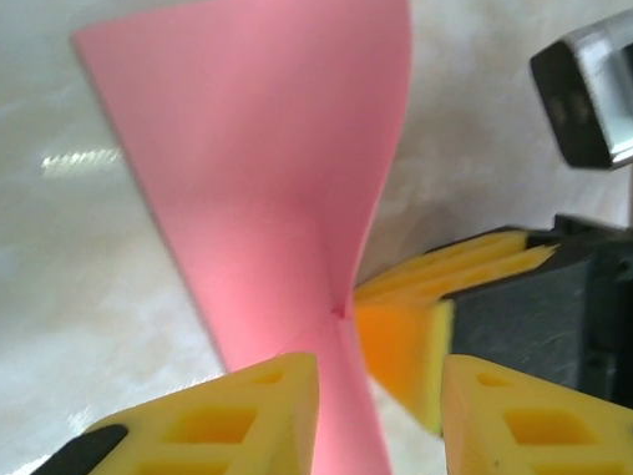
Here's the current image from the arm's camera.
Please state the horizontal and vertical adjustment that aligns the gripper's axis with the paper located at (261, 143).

Move the gripper 3.4 centimeters to the left and 2.5 centimeters up.

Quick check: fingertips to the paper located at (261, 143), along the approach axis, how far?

About 6.0 centimeters along the axis.

